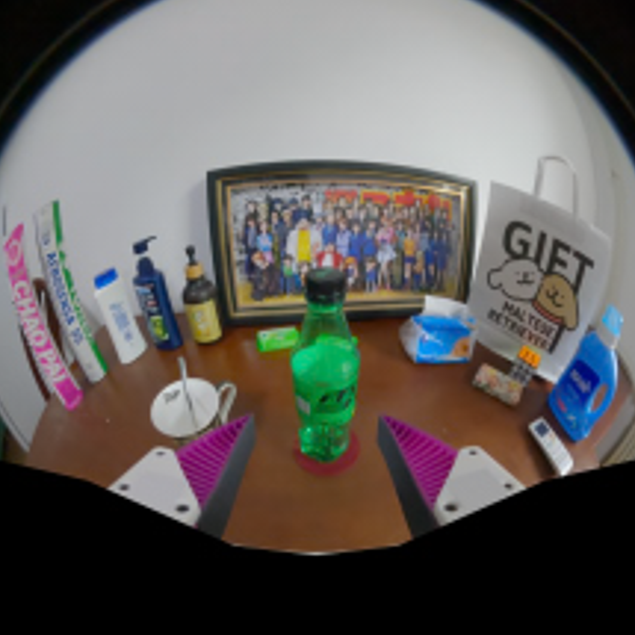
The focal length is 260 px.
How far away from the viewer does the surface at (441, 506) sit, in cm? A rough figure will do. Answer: About 6 centimetres from the camera.
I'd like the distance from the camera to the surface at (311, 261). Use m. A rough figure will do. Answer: About 0.54 metres.
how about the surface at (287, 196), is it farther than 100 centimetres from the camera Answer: No.
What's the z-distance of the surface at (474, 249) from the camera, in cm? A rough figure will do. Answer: About 54 centimetres from the camera.
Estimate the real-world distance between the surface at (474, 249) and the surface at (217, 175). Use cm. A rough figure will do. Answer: Roughly 61 centimetres in a straight line.
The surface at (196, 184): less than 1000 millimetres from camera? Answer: Yes.
